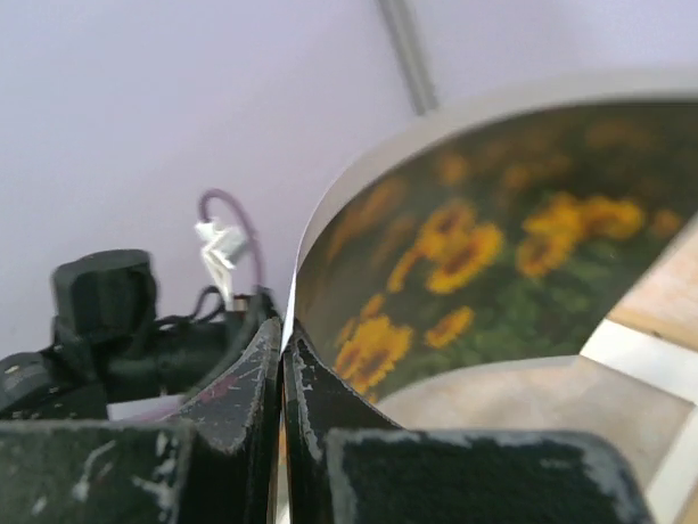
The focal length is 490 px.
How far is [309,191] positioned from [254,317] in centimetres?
42.2

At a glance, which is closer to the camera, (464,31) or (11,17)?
(11,17)

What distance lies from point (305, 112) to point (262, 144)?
82 mm

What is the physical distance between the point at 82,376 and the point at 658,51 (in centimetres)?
62.7

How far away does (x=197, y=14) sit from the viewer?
1.836ft

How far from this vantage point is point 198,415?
7.7cm

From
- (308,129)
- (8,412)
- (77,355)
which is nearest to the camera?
(8,412)

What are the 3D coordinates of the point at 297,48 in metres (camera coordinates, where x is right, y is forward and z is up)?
(-0.070, 0.661, 0.289)

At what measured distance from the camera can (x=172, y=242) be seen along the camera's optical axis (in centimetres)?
64.4

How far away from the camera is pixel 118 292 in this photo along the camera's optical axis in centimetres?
33.6

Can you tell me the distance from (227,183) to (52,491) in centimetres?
66.6

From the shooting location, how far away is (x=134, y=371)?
0.353 m

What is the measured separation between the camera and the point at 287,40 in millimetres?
647

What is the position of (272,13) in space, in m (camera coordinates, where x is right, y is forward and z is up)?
(-0.098, 0.621, 0.318)

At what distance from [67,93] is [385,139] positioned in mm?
486

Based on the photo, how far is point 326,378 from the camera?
3.88 inches

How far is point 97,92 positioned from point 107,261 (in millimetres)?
282

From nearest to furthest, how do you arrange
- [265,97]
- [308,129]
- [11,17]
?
[11,17], [265,97], [308,129]

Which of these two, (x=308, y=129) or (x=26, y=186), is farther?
(x=308, y=129)

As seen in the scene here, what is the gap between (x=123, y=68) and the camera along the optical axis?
1.737 feet

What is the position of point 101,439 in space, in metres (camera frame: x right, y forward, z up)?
(-0.017, 0.031, -0.012)

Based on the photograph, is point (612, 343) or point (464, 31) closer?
point (612, 343)

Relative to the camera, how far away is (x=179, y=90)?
22.75 inches
